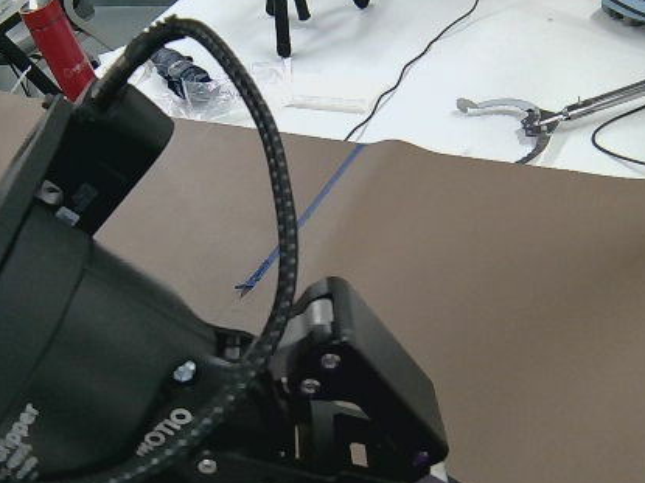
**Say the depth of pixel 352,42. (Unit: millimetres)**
About 1254 mm

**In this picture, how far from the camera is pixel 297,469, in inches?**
About 9.7 in

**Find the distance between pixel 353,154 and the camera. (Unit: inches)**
About 32.9 in

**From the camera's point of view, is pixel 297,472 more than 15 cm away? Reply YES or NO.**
YES

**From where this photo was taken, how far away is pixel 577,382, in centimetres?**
About 55.1 cm

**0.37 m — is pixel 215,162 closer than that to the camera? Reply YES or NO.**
NO

